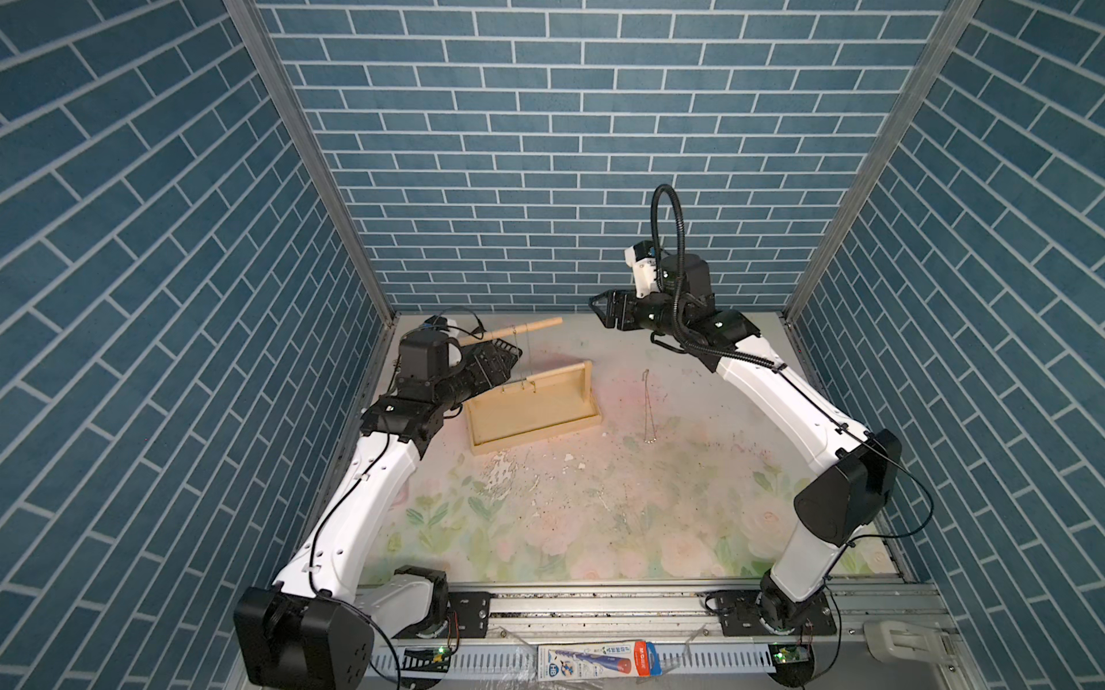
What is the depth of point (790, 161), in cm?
92.9
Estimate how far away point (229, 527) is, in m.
0.691
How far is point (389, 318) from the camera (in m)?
1.252
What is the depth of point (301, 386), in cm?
87.0
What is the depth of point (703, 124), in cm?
86.2
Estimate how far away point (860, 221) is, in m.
0.984
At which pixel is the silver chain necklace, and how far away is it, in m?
(650, 428), 0.999 m
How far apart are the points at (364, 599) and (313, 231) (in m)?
0.767
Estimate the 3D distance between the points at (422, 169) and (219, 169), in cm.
36.6
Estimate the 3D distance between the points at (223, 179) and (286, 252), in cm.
17.0
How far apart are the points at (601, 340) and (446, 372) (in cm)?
63.3
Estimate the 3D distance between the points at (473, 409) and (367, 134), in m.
0.633
